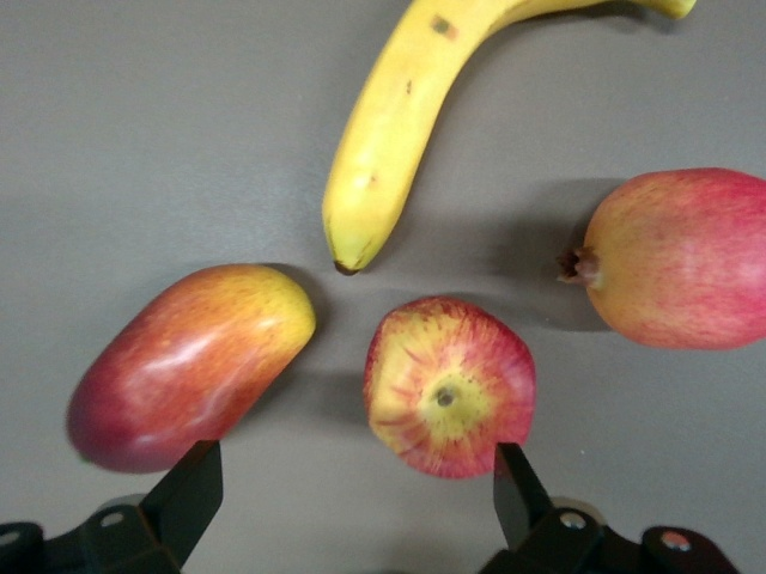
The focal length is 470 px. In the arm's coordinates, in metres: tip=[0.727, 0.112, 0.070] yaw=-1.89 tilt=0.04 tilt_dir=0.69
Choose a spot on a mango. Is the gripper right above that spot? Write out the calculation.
Mango: at (192, 358)
Where the gripper would land: (372, 403)
Offset right in the picture ≈ -0.068 m
Offset up in the picture ≈ 0.036 m
Picture right, in the arm's axes = (cos(yaw), sin(yaw)) = (cos(-1.89), sin(-1.89)) = (-0.314, -0.949)
Picture up, in the arm's axes = (-sin(yaw), cos(yaw)) = (0.949, -0.314)
Move = offset right * picture right + offset up * picture up = -0.068 * (-0.314, -0.949) + 0.036 * (0.949, -0.314) = (0.056, 0.053) m
New position = tip + move = (0.727, 0.112) + (0.056, 0.053) = (0.783, 0.165) m
Length of the move = sqrt(0.056^2 + 0.053^2) = 0.077 m
Lined up (within 0.02 m)? 0.077 >= 0.02, so no
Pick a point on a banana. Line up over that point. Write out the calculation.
Banana: at (394, 132)
Where the gripper would land: (372, 403)
Offset right in the picture ≈ 0.014 m
Offset up in the picture ≈ 0.126 m
Picture right, in the arm's axes = (cos(yaw), sin(yaw)) = (cos(-1.89), sin(-1.89)) = (-0.314, -0.949)
Picture up, in the arm's axes = (-sin(yaw), cos(yaw)) = (0.949, -0.314)
Move = offset right * picture right + offset up * picture up = 0.014 * (-0.314, -0.949) + 0.126 * (0.949, -0.314) = (0.115, -0.053) m
New position = tip + move = (0.727, 0.112) + (0.115, -0.053) = (0.842, 0.059) m
Length of the move = sqrt(0.115^2 + (-0.053)^2) = 0.127 m
Lined up before moving (within 0.02 m)? 0.127 >= 0.02, so no
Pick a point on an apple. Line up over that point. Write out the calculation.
Apple: at (449, 389)
Where the gripper would land: (372, 403)
Offset right in the picture ≈ 0.033 m
Offset up in the picture ≈ 0.025 m
Picture right, in the arm's axes = (cos(yaw), sin(yaw)) = (cos(-1.89), sin(-1.89)) = (-0.314, -0.949)
Picture up, in the arm's axes = (-sin(yaw), cos(yaw)) = (0.949, -0.314)
Move = offset right * picture right + offset up * picture up = 0.033 * (-0.314, -0.949) + 0.025 * (0.949, -0.314) = (0.013, -0.039) m
New position = tip + move = (0.727, 0.112) + (0.013, -0.039) = (0.740, 0.073) m
Length of the move = sqrt(0.013^2 + (-0.039)^2) = 0.041 m
Lined up before moving (within 0.02 m)? 0.041 >= 0.02, so no
